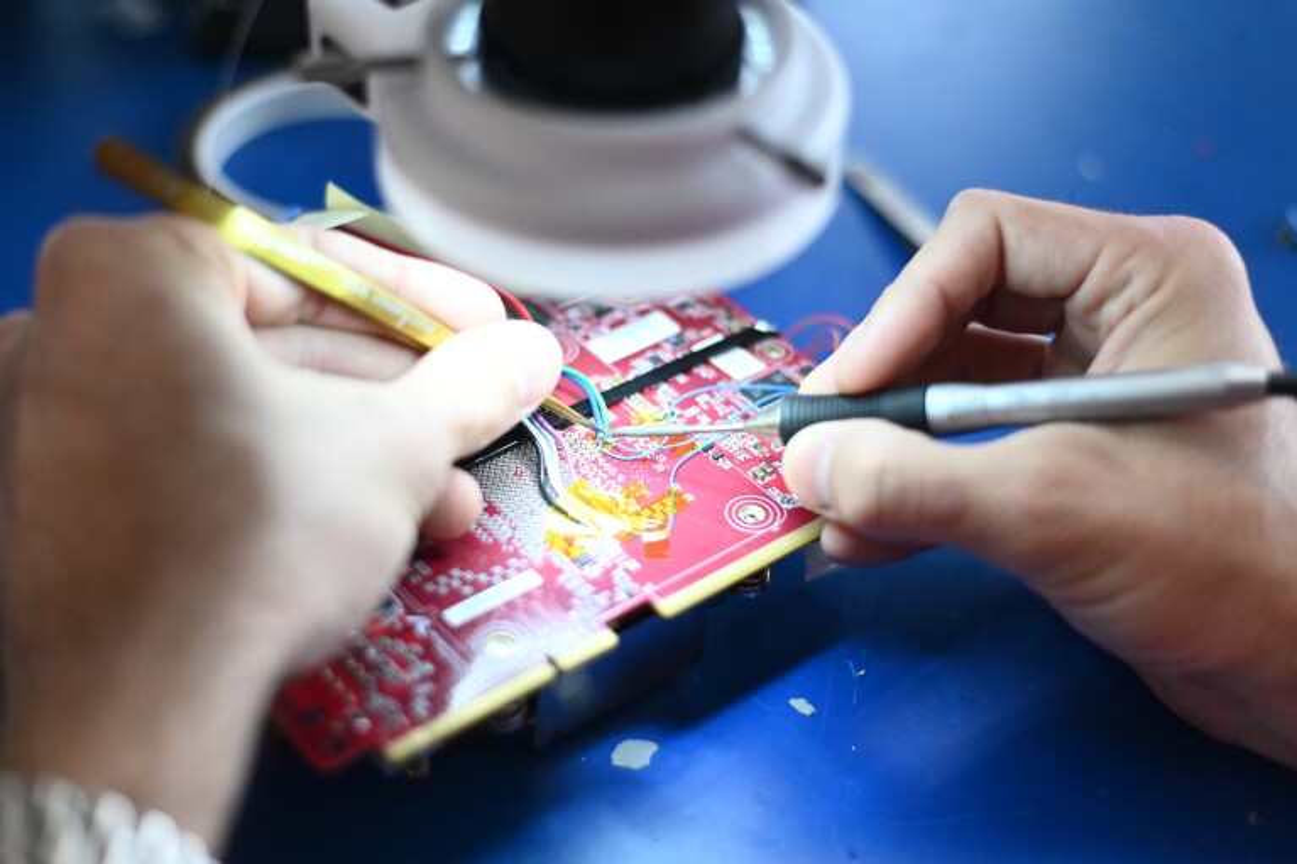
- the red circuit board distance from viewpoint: 45.2 cm
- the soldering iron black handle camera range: 45.8 cm
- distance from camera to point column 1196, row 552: 43.4 cm
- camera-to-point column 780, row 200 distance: 34.0 cm
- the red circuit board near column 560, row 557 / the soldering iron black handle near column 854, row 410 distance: 7.4 cm
